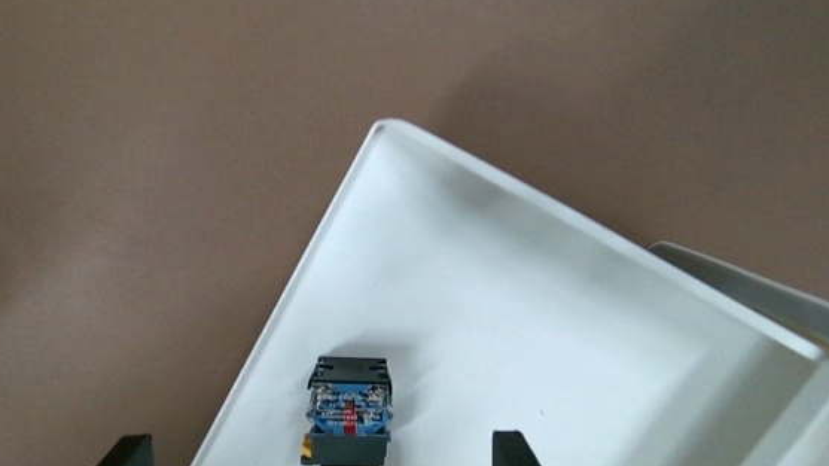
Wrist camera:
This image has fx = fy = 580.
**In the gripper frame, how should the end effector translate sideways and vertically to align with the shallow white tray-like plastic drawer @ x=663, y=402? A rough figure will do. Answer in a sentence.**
Go 15 cm to the right and 3 cm down.

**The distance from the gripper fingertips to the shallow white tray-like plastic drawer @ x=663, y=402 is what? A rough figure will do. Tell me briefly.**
My estimate: 18 cm.

